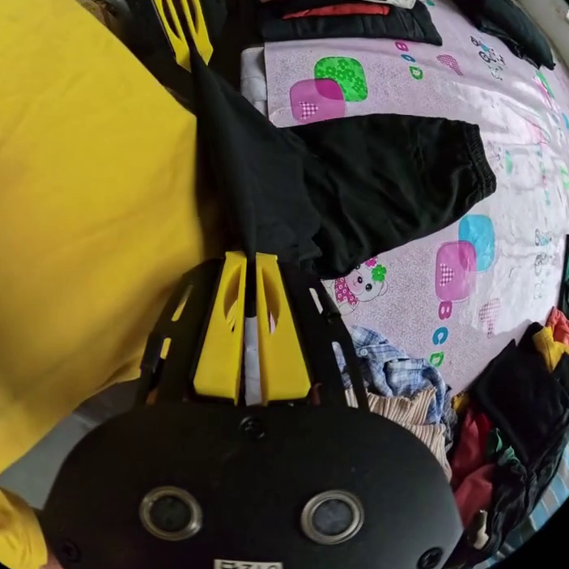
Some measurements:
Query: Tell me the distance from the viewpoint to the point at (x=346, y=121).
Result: Approximately 15.5 in
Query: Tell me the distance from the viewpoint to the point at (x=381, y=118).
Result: Approximately 15.6 in
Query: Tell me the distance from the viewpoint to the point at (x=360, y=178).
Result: Approximately 15.9 in
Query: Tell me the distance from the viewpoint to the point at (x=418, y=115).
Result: Approximately 15.6 in
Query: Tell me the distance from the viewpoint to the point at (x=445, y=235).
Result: Approximately 17.4 in
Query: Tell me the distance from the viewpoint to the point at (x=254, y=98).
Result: Approximately 15.7 in
